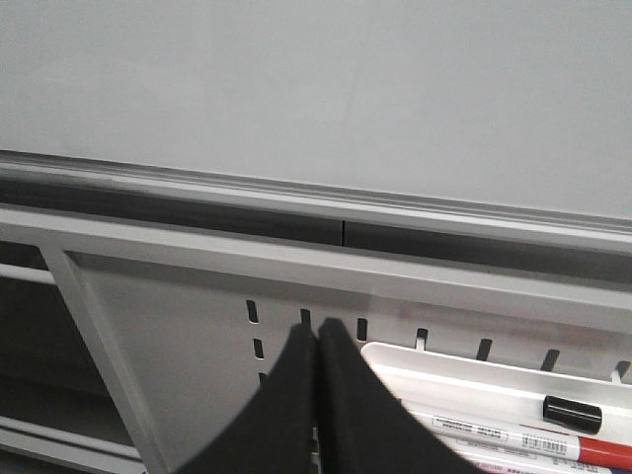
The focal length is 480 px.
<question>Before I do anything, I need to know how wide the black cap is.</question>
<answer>roughly 19 millimetres</answer>
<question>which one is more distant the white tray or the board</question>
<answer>The more distant is the white tray.</answer>
